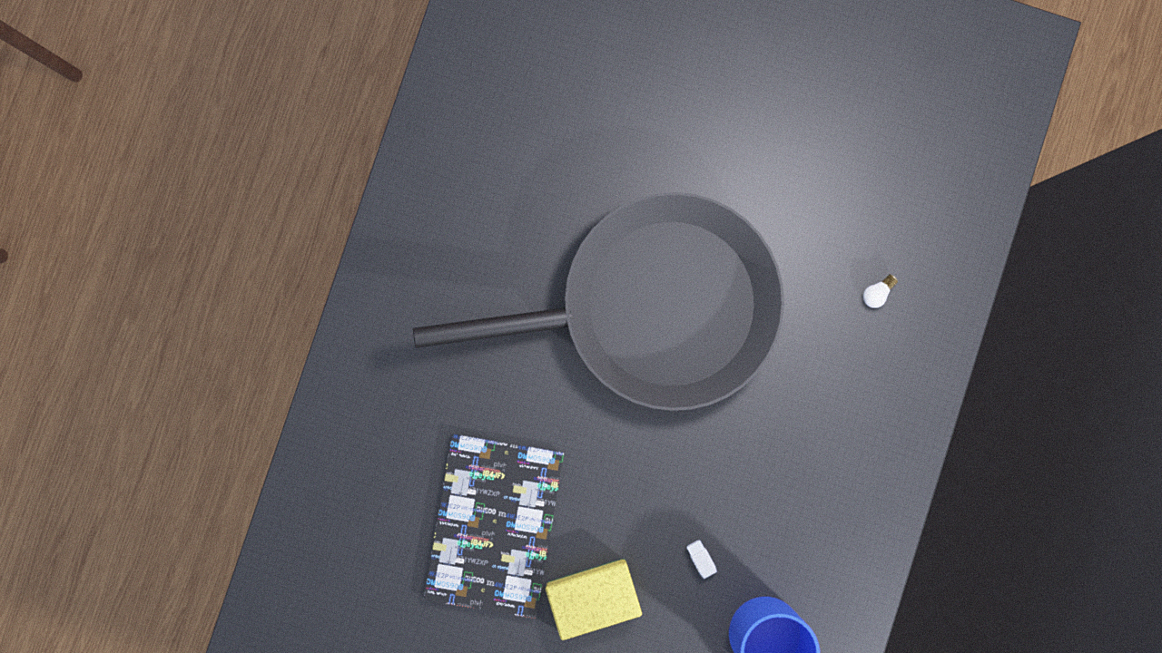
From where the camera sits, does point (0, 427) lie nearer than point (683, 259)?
nope
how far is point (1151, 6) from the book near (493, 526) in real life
1.76 meters
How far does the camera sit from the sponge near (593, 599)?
1.23 meters
